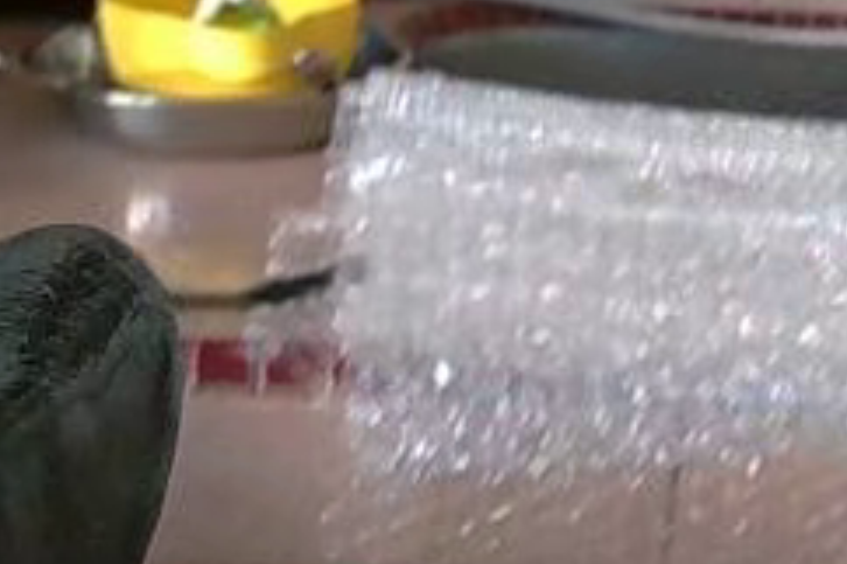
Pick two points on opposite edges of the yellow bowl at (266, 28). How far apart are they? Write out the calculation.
Real size: about 10.6 cm
Endpoints: (99, 28), (358, 28)
Apparent size = 358 - 99 = 259 px
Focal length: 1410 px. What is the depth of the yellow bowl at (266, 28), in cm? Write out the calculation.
Distance from the camera = focal length * real size / apparent size = 1410 * 10.6 / 259 = 57.7 cm
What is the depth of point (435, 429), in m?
0.403
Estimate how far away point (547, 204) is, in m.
0.468
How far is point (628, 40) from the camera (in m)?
0.859
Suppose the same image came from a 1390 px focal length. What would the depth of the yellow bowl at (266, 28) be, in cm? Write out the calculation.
Distance from the camera = focal length * real size / apparent size = 1390 * 10.6 / 259 = 56.9 cm
